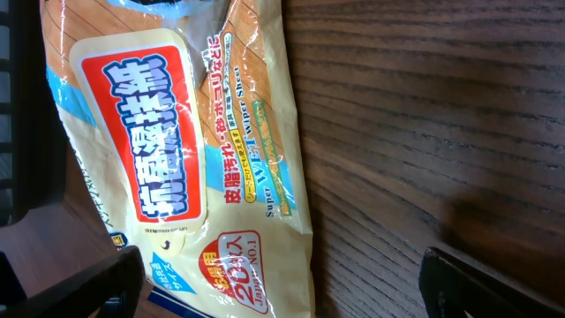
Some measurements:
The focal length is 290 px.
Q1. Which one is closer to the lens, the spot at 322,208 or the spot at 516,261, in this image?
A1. The spot at 516,261.

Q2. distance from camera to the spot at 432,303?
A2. 8.7 centimetres.

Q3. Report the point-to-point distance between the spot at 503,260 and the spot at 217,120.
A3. 12.5 centimetres.

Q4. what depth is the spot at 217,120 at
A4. 13.4 centimetres.

